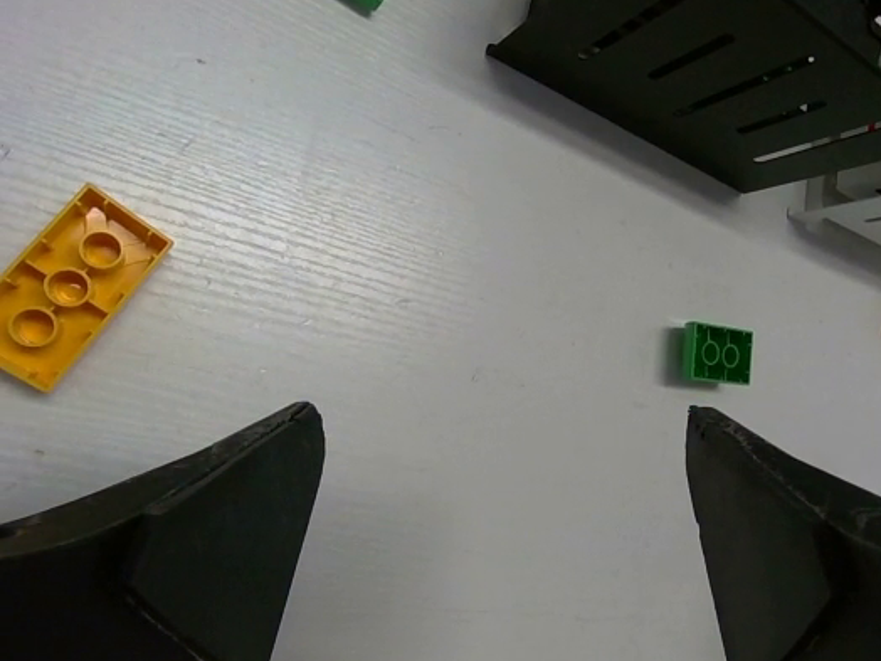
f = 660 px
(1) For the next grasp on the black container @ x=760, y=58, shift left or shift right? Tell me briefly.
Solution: Right for the black container @ x=760, y=58.
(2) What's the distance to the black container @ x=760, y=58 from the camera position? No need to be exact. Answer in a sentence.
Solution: I'd estimate 27 cm.
